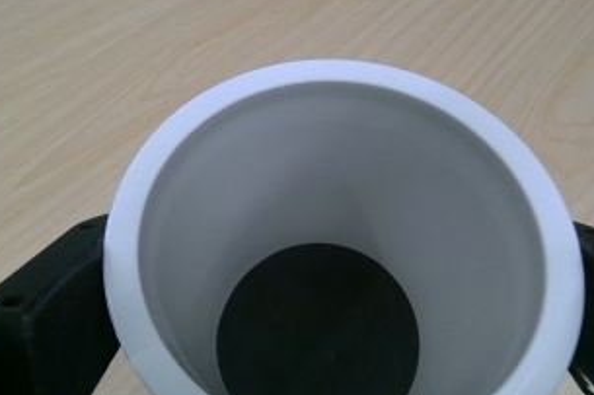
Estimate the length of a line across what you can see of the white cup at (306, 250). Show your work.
Real span ≈ 8.3 cm
Edge pixels: (106, 249), (579, 253)
Apparent span = √((579 − 106)² + (253 − 249)²) = 473 px
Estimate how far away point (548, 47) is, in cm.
24.7
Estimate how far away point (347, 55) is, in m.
0.24
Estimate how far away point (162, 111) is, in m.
0.22
